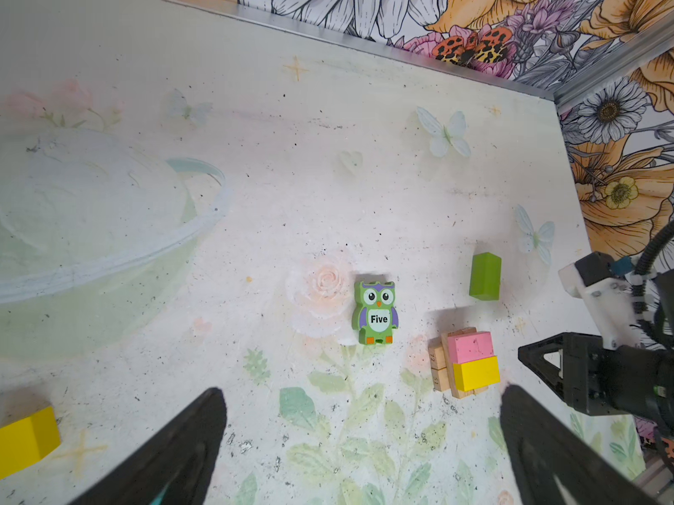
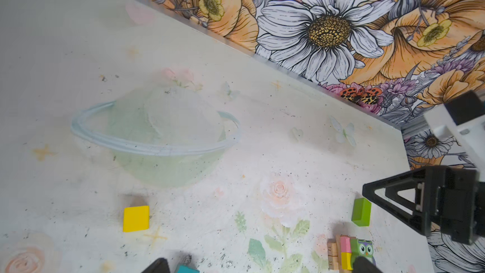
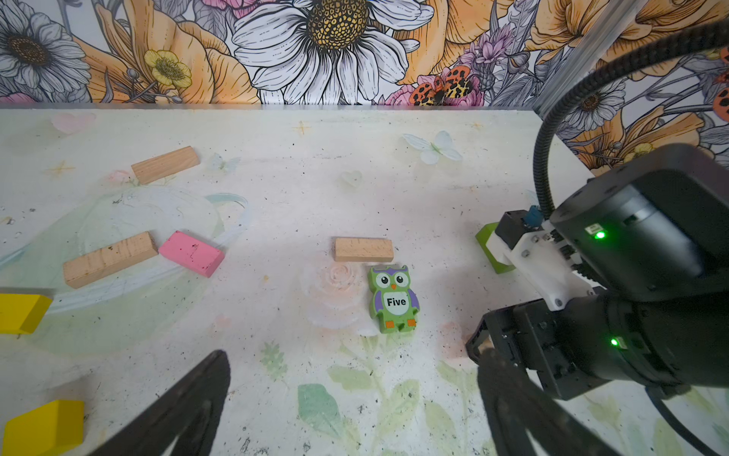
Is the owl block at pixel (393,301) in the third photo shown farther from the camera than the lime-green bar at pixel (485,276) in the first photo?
Nope.

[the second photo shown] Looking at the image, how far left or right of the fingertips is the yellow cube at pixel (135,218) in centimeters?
Left 17.3 centimeters.

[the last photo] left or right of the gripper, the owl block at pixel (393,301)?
Right.

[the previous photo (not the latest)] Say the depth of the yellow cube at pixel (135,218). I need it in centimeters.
26.3 centimeters.

